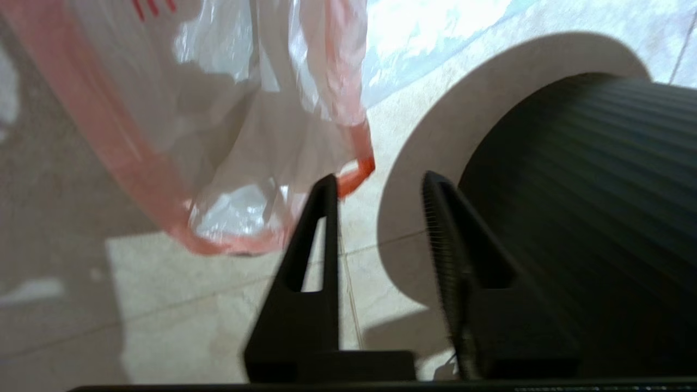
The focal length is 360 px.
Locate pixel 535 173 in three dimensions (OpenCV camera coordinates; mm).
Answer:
(116, -16, 222)

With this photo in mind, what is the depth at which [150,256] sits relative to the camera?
0.266 meters

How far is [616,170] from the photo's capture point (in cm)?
18.6

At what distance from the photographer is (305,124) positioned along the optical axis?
8.23 inches

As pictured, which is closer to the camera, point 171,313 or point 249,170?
point 249,170

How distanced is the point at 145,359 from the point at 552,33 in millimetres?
429

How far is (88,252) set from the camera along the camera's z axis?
0.249 m

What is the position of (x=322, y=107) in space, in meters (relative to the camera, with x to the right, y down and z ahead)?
(-0.015, -0.053, 0.206)

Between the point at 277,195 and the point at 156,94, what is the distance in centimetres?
8.8

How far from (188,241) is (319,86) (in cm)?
12.9

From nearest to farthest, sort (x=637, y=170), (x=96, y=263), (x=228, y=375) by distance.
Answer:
(x=637, y=170) < (x=96, y=263) < (x=228, y=375)

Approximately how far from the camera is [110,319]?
0.945 feet

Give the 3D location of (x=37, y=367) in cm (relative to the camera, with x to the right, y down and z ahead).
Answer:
(-25.8, 14.0, 29.4)

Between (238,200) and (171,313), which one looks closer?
(238,200)

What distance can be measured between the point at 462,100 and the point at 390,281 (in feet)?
0.596

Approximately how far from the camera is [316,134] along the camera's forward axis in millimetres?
214

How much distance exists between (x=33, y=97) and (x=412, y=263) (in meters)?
0.298

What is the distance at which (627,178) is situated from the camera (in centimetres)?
18.0

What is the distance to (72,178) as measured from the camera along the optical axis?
0.712ft

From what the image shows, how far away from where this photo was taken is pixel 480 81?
0.254m

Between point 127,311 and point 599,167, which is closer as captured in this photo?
point 599,167

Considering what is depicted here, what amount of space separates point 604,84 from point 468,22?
0.105 m

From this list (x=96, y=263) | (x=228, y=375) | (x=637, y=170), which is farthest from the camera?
(x=228, y=375)
